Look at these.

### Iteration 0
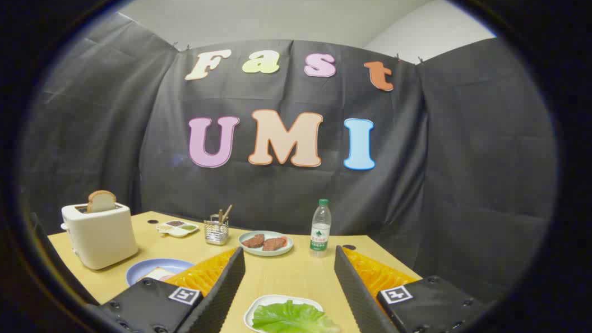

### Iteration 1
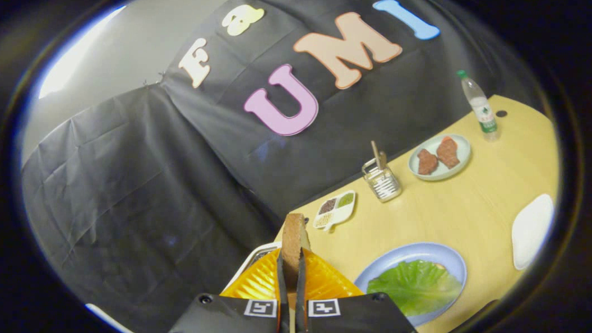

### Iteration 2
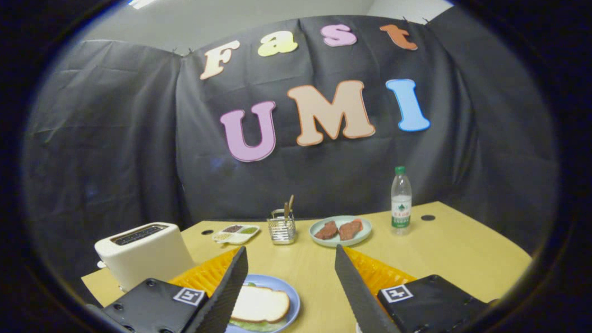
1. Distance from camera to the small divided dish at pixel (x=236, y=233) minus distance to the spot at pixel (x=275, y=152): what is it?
-26.6 centimetres
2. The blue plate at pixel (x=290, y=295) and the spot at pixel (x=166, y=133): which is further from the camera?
the spot at pixel (x=166, y=133)
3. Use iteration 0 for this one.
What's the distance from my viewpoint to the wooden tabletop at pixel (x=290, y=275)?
43.5 centimetres
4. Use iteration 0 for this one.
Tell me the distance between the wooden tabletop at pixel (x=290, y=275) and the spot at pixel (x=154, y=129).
119.3 centimetres
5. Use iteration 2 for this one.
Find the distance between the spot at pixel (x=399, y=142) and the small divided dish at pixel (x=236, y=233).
85.5 centimetres
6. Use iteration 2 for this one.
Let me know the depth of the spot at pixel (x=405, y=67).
72.3 centimetres
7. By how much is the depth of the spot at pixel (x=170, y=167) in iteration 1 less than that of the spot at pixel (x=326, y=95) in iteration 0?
24.5 centimetres
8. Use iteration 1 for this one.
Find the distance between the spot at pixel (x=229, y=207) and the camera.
84.5 centimetres
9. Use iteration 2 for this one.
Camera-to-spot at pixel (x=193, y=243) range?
59.7 centimetres
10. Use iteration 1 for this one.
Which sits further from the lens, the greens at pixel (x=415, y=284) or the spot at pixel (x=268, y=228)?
the spot at pixel (x=268, y=228)
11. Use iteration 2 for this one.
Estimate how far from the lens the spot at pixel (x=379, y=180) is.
80.4 centimetres
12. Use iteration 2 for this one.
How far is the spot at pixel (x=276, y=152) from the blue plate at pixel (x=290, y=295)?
74.2 centimetres
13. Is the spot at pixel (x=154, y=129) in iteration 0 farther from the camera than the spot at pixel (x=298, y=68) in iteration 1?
yep
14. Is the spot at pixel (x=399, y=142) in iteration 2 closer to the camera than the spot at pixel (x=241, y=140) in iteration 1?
yep
